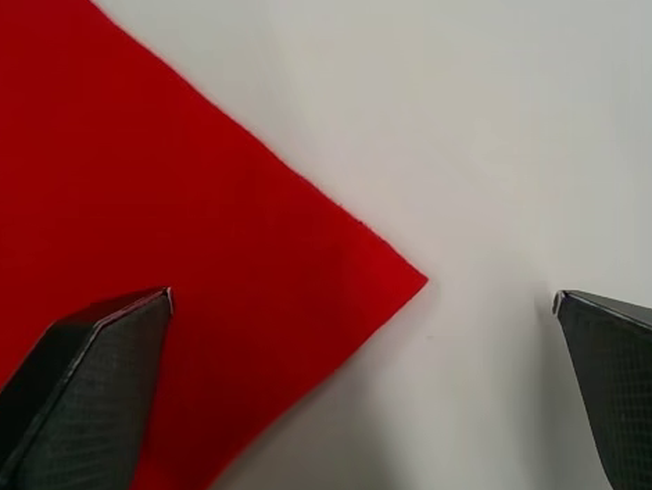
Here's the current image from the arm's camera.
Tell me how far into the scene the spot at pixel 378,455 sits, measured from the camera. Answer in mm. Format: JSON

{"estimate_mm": 103}

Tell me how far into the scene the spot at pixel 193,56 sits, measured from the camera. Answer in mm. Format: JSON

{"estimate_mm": 128}

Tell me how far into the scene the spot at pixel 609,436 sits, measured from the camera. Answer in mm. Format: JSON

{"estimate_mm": 80}

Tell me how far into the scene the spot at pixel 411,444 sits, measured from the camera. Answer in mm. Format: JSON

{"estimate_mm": 103}

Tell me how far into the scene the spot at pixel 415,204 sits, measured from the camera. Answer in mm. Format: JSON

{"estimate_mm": 114}

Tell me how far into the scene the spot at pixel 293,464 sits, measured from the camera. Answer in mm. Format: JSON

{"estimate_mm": 101}

